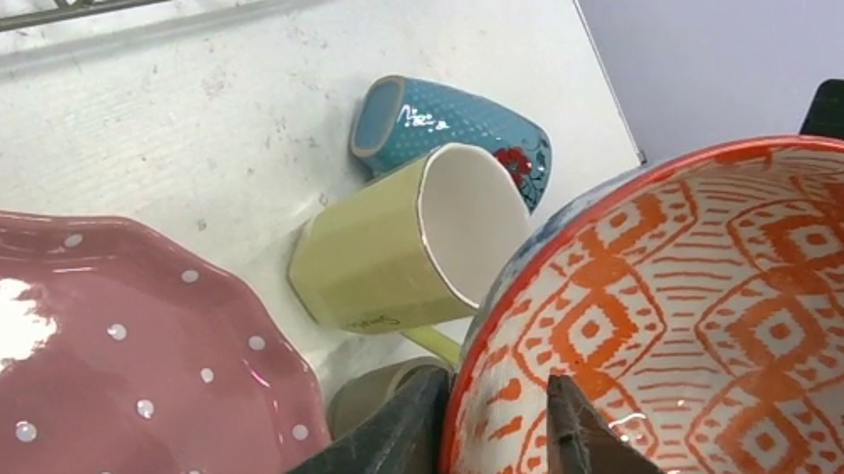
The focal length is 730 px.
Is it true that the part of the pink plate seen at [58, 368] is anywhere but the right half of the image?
yes
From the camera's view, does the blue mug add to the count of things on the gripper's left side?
yes
